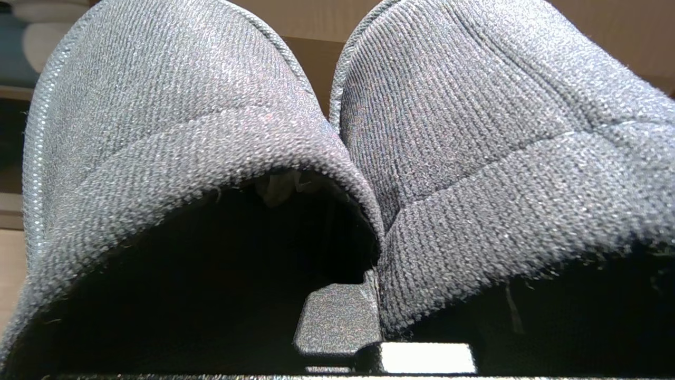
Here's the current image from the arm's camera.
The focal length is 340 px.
Question: What's the z-distance of the spot at pixel (640, 62) from the camera, in centimeters? Reply in plain English.
Answer: The spot at pixel (640, 62) has a depth from the camera of 65.6 cm.

